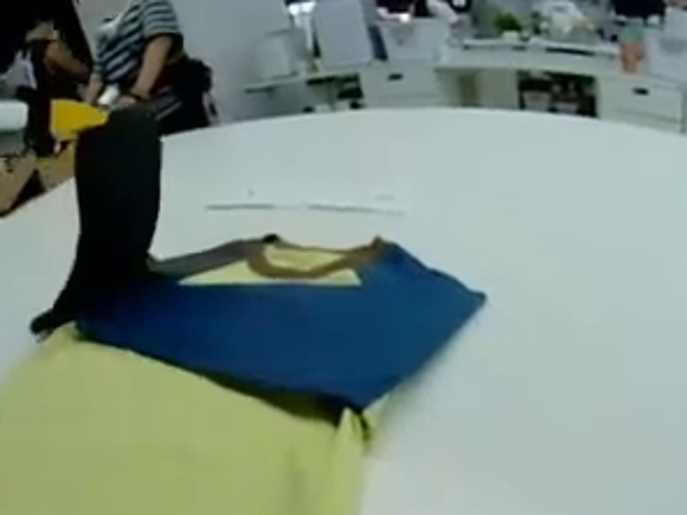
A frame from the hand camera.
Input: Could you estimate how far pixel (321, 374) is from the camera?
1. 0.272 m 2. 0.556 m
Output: 1
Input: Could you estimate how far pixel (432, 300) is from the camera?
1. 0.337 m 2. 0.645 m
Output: 1
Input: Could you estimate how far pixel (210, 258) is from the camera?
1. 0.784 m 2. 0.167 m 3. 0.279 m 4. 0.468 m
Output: 4
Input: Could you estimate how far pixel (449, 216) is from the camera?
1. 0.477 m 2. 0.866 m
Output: 1
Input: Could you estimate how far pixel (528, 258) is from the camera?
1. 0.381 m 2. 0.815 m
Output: 1
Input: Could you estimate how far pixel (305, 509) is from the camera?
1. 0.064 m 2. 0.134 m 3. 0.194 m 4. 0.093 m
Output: 3
